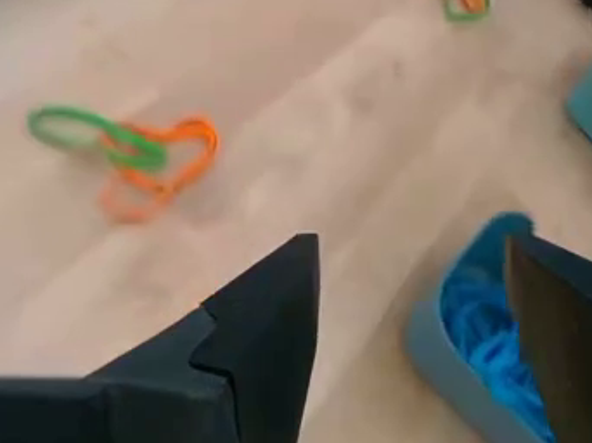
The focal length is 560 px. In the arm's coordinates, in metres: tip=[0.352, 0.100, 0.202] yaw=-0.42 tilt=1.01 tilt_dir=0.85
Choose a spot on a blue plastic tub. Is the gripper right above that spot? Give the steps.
Blue plastic tub: pixel (513, 438)
Going straight down, the gripper lands at: (202, 429)
Error right in the picture ≈ 0.148 m
Error up in the picture ≈ -0.002 m
Picture right, in the arm's axes = (cos(yaw), sin(yaw)) = (cos(-0.42), sin(-0.42)) = (0.913, -0.408)
Picture up, in the arm's axes = (-sin(yaw), cos(yaw)) = (0.408, 0.913)
Move = error right × picture right + error up × picture up = 0.148 × (0.913, -0.408) + (-0.002) × (0.408, 0.913) = (0.134, -0.062) m
Goal = tip + move = (0.352, 0.100) + (0.134, -0.062) = (0.486, 0.038) m
Distance to move = √(0.134² + (-0.062)²) = 0.148 m
Lined up (within 0.02 m)? 0.148 ≥ 0.02, so no
